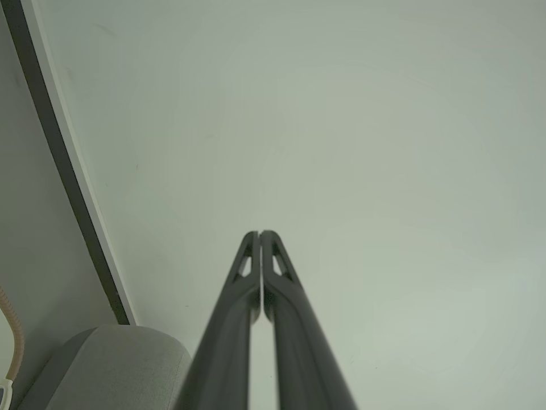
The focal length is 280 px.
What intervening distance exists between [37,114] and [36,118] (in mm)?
12

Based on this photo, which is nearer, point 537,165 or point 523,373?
point 537,165

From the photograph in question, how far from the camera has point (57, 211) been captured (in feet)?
2.067

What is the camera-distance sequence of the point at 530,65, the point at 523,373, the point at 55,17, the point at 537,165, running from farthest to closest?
the point at 523,373 > the point at 537,165 > the point at 530,65 > the point at 55,17

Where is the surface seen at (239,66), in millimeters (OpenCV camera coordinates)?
(-67, -275, 560)

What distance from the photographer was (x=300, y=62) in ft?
1.846

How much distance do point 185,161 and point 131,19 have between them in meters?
0.291

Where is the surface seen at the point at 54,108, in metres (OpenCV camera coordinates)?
(-0.470, -0.210, 0.566)

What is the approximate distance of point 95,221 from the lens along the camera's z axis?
70.0 centimetres

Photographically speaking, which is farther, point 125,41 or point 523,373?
point 523,373

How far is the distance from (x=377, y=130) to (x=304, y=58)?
0.220 m

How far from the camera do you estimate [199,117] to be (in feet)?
1.977

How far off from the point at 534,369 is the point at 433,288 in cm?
73.0

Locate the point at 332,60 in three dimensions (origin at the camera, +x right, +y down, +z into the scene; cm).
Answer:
(11.6, -28.4, 56.4)

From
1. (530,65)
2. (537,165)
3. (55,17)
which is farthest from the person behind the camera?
(537,165)

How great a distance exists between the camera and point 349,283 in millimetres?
847

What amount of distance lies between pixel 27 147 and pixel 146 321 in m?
0.643

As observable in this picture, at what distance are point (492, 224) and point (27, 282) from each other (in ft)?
3.708

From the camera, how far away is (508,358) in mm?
1047

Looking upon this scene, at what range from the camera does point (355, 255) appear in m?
0.797

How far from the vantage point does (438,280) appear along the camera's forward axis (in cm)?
84.4

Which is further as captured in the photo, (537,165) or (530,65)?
(537,165)

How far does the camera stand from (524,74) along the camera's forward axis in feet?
1.918
